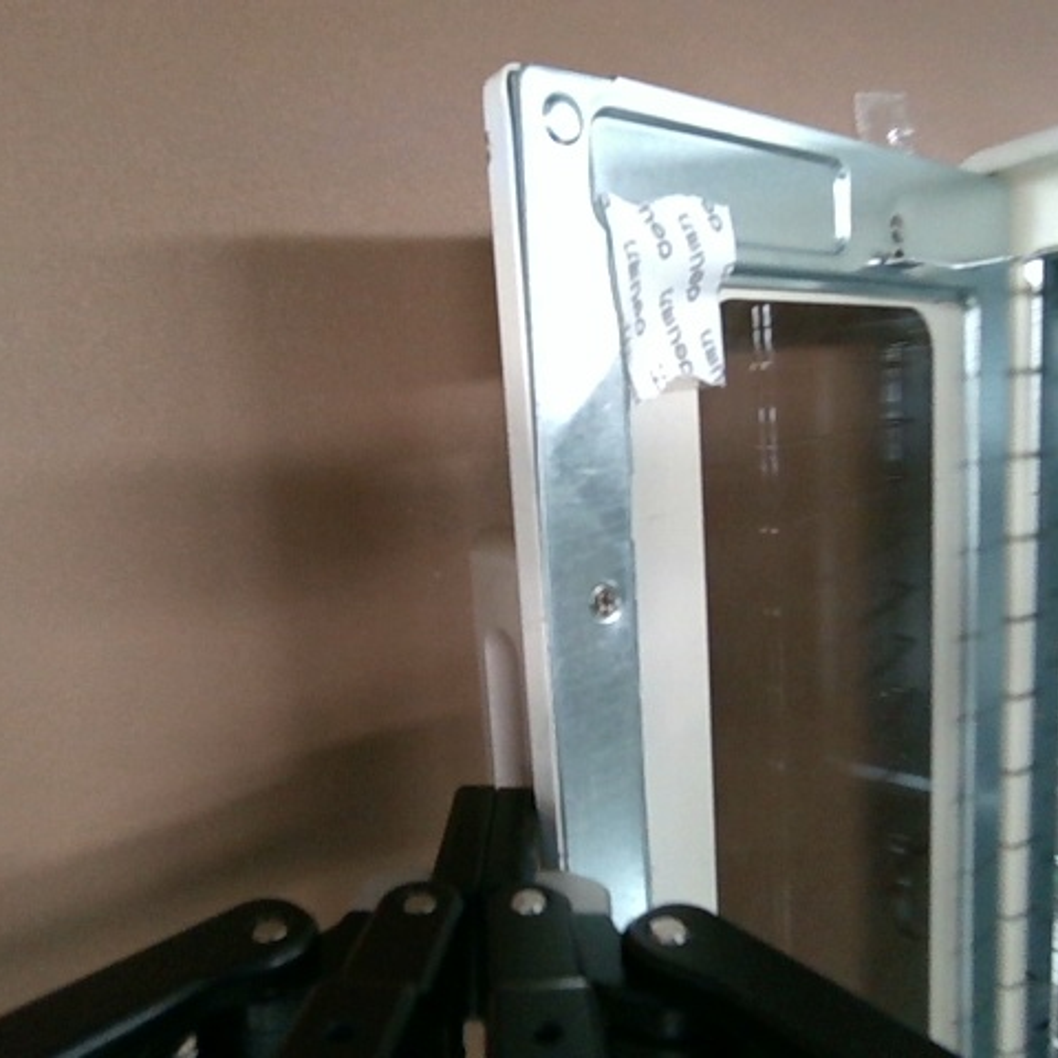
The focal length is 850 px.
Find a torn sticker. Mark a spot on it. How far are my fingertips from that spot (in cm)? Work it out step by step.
Where the fingertips would meet: pixel (507, 822), depth ≈ 15.5 cm
Torn sticker: pixel (671, 243), depth ≈ 13.9 cm
Ahead = object depth − fingertip depth = 13.9 − 15.5 = -1.6 cm
Right of the fingertips ≈ 2.8 cm
Down from the fingertips ≈ -10.0 cm
Straight-line distance = √(ahead² + right² + down²) = √((-1.6)² + 2.8² + (-10.0)²) = 10.5 cm
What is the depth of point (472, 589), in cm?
20.7
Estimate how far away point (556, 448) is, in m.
0.130
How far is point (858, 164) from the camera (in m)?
0.174
